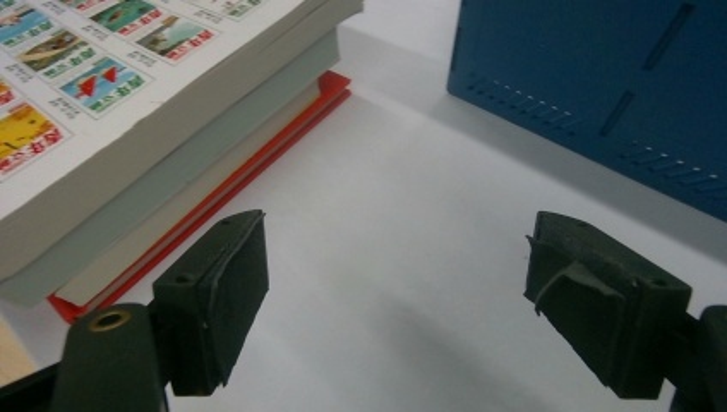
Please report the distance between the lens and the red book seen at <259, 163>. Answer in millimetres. 186 mm.
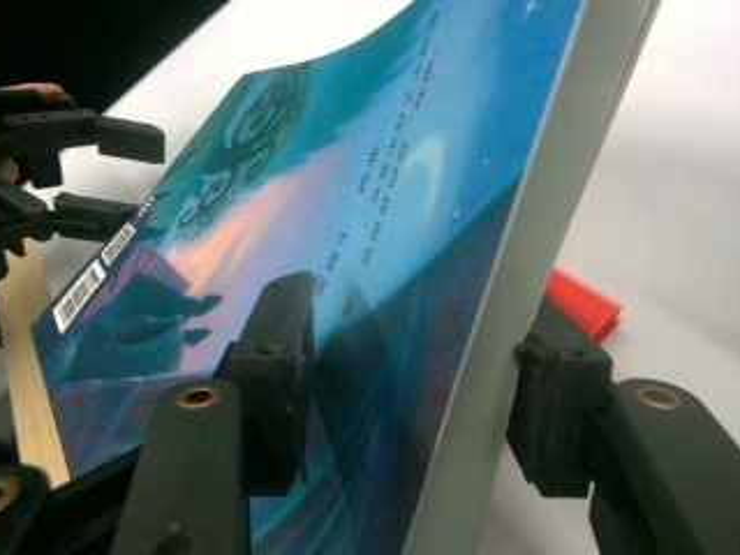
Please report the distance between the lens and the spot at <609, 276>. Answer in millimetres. 179 mm.
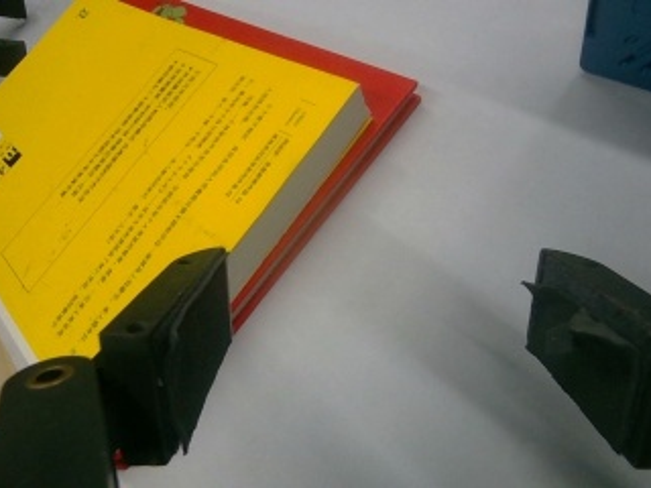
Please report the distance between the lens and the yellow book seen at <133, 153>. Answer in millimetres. 184 mm.
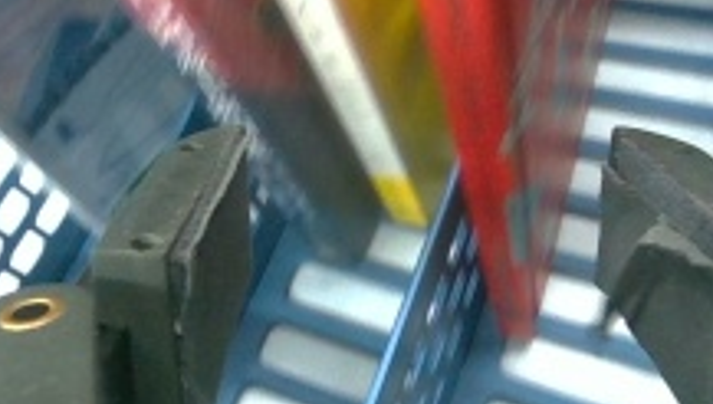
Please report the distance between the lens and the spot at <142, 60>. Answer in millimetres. 238 mm.
